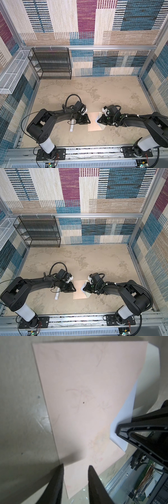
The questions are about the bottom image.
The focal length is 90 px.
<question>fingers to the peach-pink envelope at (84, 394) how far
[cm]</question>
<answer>7.1 centimetres</answer>
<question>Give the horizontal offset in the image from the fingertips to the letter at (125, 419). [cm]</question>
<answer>7.2 centimetres right</answer>
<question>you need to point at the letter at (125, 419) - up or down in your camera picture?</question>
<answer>up</answer>
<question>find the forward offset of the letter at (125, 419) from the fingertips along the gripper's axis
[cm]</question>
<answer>5.4 centimetres</answer>
